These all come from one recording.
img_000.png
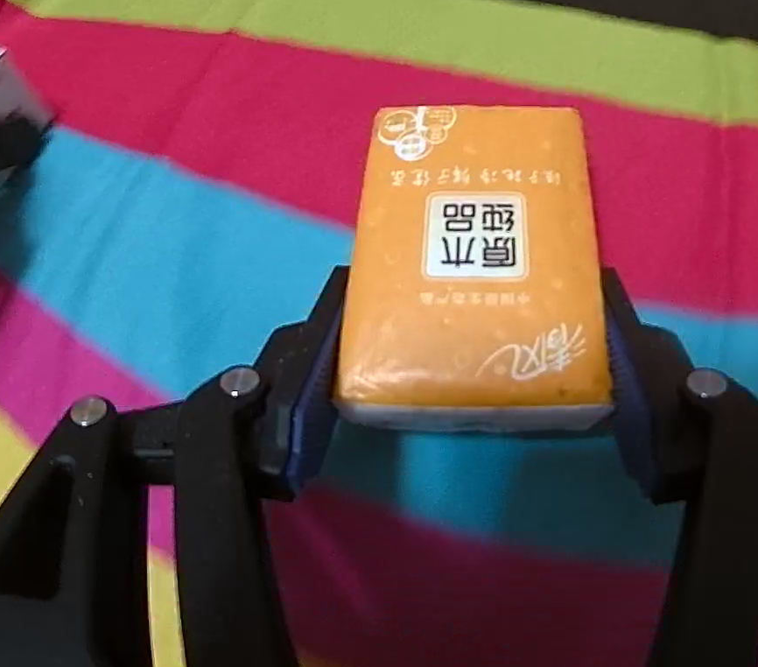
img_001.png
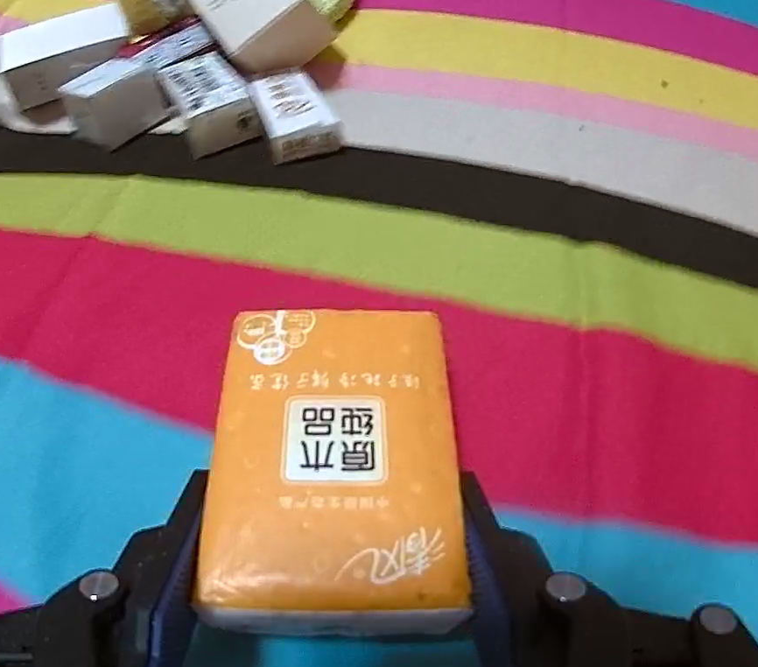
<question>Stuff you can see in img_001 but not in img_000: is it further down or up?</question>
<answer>Up.</answer>
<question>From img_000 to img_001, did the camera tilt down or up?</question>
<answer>Up.</answer>
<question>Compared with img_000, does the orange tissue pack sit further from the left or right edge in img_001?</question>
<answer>Right.</answer>
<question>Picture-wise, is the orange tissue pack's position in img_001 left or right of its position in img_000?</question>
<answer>Left.</answer>
